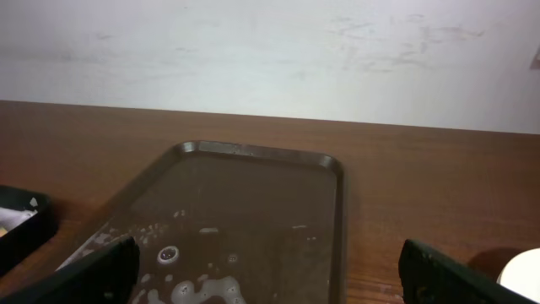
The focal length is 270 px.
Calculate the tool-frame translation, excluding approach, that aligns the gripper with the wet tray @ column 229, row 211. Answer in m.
left: 0.051 m and down: 0.150 m

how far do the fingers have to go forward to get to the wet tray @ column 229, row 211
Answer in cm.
22.2 cm

